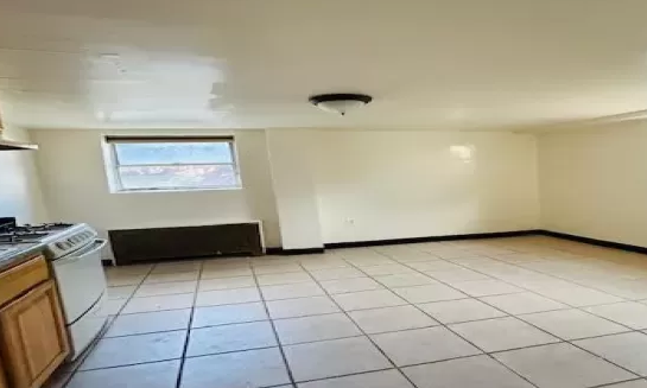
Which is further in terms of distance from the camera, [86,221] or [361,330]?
[86,221]

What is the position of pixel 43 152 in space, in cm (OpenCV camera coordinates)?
(-345, -52, 579)

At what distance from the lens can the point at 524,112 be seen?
14.9 ft

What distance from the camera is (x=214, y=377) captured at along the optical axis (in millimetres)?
2594

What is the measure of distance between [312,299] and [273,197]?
2.57 meters

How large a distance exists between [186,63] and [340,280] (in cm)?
289

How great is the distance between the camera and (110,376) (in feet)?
8.97

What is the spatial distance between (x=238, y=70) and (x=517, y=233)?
5.92 metres

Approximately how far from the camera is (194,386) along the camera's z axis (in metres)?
2.52

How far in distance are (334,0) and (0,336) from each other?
2221 mm

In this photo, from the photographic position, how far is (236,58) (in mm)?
2326

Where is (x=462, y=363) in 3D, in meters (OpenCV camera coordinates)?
(0.82, 1.00, 2.50)

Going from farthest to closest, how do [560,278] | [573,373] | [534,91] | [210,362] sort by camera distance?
1. [560,278]
2. [534,91]
3. [210,362]
4. [573,373]

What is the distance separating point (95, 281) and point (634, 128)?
5.99 metres

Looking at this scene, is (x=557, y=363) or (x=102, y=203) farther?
(x=102, y=203)

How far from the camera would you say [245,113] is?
4402mm

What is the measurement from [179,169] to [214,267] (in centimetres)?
154

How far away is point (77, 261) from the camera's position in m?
3.21

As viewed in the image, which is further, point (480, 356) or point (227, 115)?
point (227, 115)

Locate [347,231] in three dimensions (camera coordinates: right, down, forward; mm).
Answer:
(376, 569, 6502)

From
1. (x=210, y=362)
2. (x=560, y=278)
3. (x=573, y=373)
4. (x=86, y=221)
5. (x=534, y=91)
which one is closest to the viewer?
(x=573, y=373)

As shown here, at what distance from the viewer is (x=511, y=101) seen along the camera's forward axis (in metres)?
3.81

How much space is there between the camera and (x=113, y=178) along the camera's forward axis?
609 centimetres
